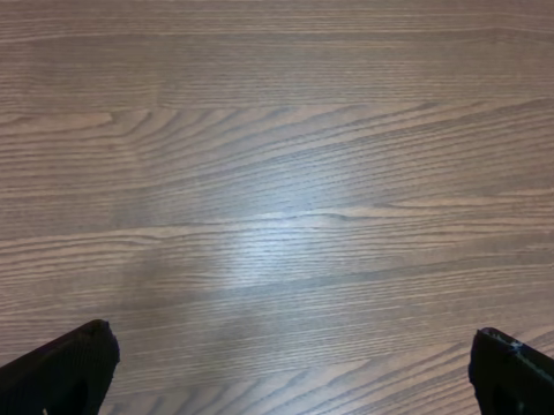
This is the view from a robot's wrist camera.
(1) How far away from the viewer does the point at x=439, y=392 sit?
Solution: approximately 394 mm
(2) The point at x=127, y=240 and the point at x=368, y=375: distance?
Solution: approximately 284 mm
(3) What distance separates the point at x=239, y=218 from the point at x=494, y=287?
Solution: approximately 305 mm
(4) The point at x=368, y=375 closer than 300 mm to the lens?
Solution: no
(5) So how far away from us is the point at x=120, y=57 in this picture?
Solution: approximately 409 mm
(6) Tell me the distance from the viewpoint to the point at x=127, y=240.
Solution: approximately 378 mm
